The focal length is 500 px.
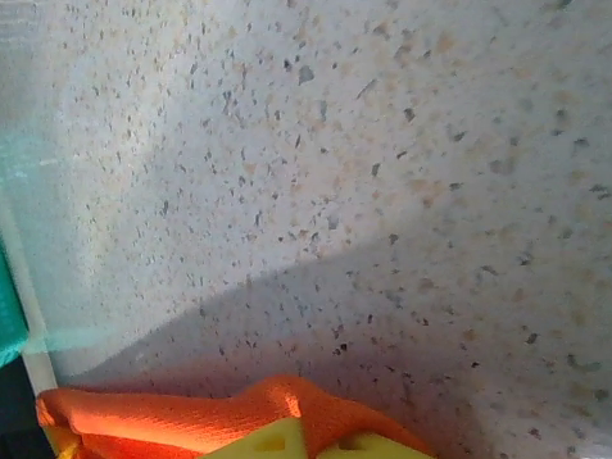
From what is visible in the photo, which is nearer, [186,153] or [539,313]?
[539,313]

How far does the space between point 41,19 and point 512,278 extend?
0.281 metres

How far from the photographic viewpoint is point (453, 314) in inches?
3.95

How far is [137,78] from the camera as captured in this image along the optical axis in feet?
0.633

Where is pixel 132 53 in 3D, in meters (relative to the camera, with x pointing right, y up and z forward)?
(-0.065, 0.066, 0.192)

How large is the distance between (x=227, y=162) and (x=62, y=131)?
0.180 m

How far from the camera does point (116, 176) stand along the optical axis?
0.775 feet

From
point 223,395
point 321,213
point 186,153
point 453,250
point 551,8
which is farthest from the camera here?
point 223,395

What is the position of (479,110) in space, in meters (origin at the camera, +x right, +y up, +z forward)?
(0.030, 0.020, 0.087)

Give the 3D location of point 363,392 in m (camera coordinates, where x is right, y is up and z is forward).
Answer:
(0.015, -0.043, 0.129)

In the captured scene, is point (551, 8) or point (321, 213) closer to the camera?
point (551, 8)

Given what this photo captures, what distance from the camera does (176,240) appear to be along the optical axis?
0.199m

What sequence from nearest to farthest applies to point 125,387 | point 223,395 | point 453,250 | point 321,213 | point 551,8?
point 551,8
point 453,250
point 321,213
point 223,395
point 125,387

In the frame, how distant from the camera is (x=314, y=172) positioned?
12.4 cm

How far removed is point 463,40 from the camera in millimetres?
87

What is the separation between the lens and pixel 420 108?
0.096 metres

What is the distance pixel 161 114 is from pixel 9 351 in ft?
1.904

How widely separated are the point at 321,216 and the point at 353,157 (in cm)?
2.0

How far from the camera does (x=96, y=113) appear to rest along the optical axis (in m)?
0.238

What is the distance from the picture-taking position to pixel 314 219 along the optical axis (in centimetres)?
12.8

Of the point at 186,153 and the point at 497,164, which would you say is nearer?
the point at 497,164

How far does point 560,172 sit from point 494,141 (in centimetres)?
1.2

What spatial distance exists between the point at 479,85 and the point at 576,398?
2.20 inches
